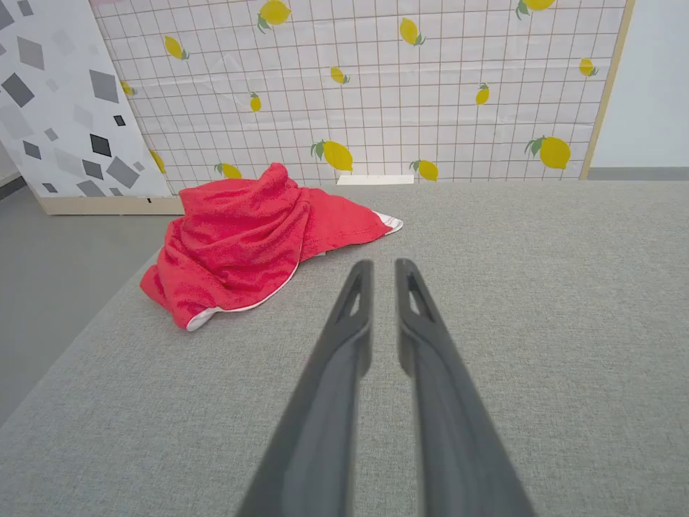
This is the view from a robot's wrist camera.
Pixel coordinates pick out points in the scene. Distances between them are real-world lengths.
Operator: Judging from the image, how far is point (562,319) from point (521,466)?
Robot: 11.8cm
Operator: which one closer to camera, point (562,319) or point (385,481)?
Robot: point (385,481)
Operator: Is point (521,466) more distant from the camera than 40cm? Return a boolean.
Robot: false
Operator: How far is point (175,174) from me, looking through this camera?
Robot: 113.1cm
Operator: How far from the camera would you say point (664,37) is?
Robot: 76.0cm
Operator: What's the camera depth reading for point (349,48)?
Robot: 80.4cm
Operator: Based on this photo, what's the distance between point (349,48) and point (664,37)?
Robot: 78.8cm
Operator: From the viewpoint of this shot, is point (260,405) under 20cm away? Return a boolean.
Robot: false
